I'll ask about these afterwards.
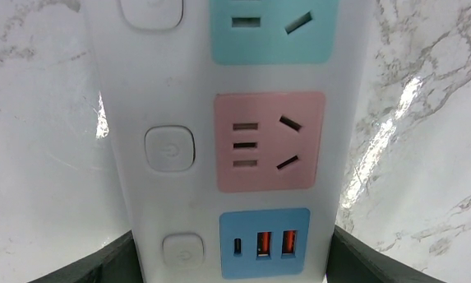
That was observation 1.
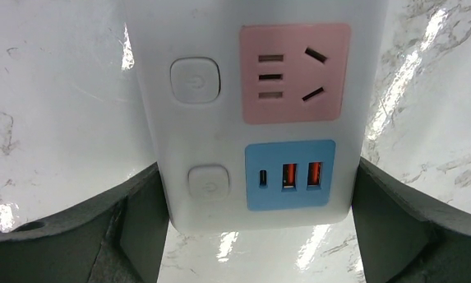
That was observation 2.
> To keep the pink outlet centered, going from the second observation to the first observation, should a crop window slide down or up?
down
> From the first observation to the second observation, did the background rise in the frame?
yes
